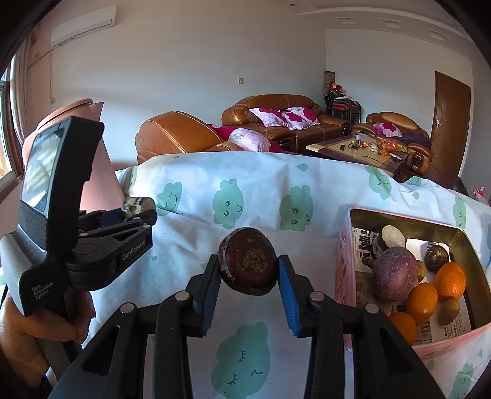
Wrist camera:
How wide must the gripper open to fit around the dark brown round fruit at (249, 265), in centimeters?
Just about 4 cm.
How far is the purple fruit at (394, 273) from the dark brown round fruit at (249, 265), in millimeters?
That's roughly 121 mm.
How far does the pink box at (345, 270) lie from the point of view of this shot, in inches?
Approximately 5 in.
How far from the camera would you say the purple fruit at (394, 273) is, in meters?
That's 0.11 m.
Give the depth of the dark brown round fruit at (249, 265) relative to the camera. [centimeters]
About 10 cm.
